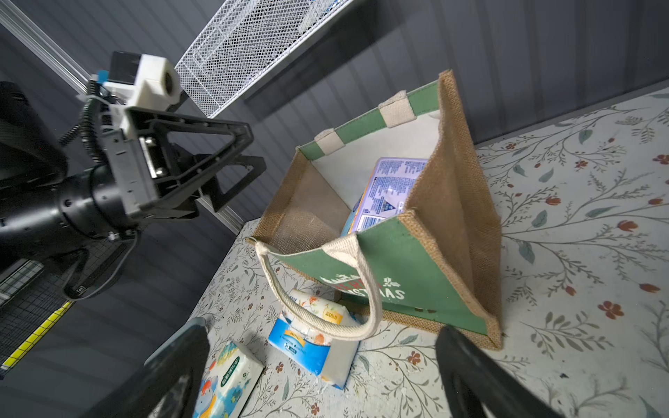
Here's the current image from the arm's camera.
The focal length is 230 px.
**For the next grasp on the bag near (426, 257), shift left or shift right? Use a full sentence.**
Relative to the end effector, the bag falls on the right.

**how far do I still have to push forward to be even with the bag
Use a full sentence.**
The axial distance from the jaws to the bag is 9.3cm.

